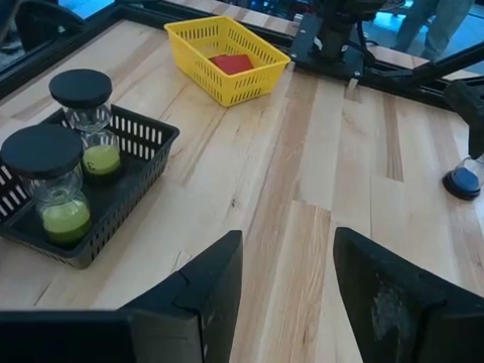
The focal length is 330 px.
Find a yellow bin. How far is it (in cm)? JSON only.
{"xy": [210, 36], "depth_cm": 51.6}
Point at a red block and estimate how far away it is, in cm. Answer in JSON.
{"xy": [234, 65], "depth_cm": 47.5}
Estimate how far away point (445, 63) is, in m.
0.505
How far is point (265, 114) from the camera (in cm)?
45.0
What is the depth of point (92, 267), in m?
0.267
